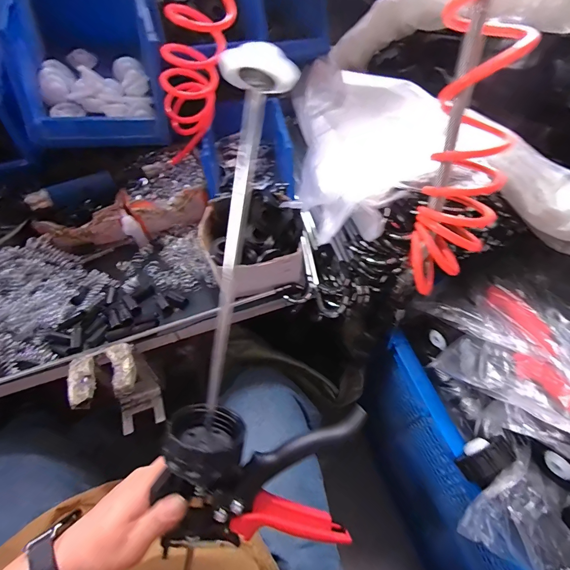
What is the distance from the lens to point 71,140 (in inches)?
19.29

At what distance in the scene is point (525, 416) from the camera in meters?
0.41

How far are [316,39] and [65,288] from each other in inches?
28.82

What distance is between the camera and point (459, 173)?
0.39m

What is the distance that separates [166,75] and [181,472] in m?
0.55

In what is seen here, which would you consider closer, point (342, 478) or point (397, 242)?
point (397, 242)

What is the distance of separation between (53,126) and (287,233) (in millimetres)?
379

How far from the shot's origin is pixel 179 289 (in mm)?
512

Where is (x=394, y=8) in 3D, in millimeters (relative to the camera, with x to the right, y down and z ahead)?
(171, -432, 511)

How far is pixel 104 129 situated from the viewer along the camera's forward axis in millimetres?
512

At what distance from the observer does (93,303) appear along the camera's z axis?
488 mm

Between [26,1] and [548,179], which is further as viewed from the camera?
[26,1]

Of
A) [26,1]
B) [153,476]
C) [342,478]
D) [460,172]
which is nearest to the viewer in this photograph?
[153,476]

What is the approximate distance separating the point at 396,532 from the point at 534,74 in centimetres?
91.6

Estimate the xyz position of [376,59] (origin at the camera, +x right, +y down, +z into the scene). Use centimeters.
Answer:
(16.6, -41.0, 59.2)

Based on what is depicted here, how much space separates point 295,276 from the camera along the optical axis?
1.636 feet

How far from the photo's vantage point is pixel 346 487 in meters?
0.77

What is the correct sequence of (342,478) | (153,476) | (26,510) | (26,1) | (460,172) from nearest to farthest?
(153,476) < (460,172) < (26,510) < (26,1) < (342,478)

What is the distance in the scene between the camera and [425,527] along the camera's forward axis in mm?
706

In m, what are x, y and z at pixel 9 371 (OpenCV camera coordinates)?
(-0.360, 0.113, 0.427)

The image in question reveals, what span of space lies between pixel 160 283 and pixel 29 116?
302 millimetres

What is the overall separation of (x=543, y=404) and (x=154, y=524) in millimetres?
429

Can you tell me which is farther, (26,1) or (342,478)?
(342,478)
